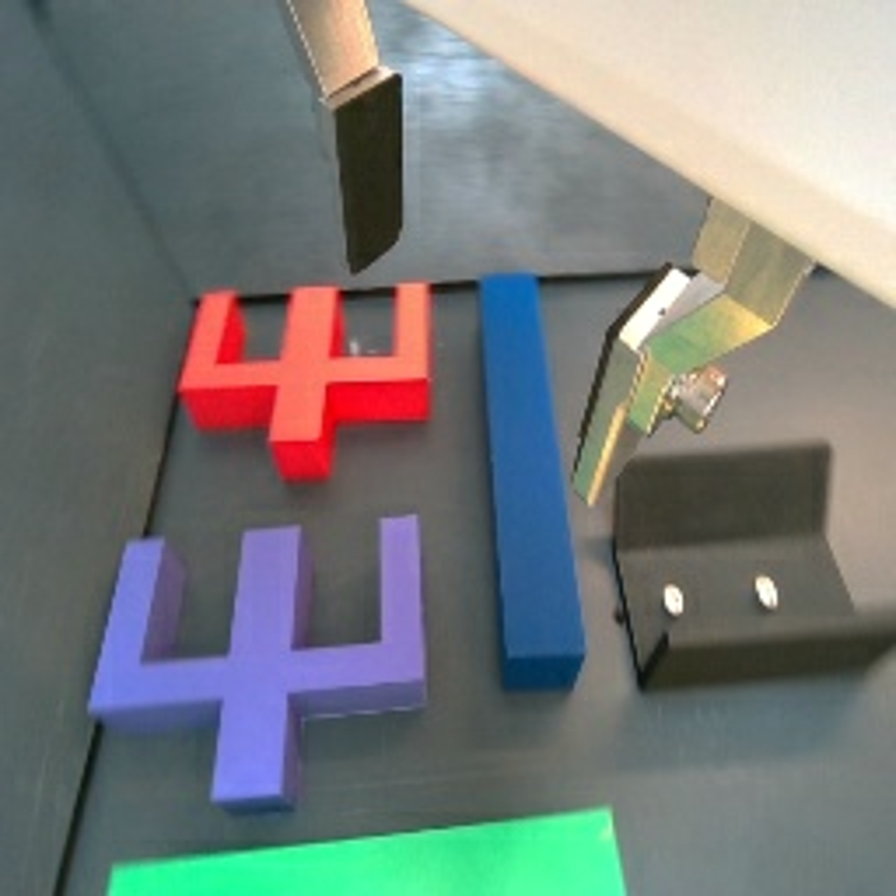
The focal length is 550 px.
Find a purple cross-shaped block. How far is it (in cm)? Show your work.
Position in the image: (260, 694)
Edges: (96, 683), (421, 655)
Size in pixels = √((421 - 96)² + (683 - 655)²) = 326 px
Actual size ≈ 15.3 cm
Depth = focal length · actual size / size in pixels = 550 · 15.3 / 326 = 25.8 cm
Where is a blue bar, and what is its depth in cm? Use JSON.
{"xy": [544, 631], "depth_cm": 25.5}
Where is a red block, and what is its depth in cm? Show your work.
Position in the image: (313, 386)
Edges: (180, 387), (428, 379)
Size in pixels = √((428 - 180)² + (387 - 379)²) = 248 px
Actual size ≈ 15.5 cm
Depth = focal length · actual size / size in pixels = 550 · 15.5 / 248 = 34.4 cm
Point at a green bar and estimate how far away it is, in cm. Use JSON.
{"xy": [575, 855], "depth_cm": 21.3}
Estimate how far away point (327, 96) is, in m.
0.129
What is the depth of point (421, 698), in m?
0.269
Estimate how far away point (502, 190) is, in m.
0.400
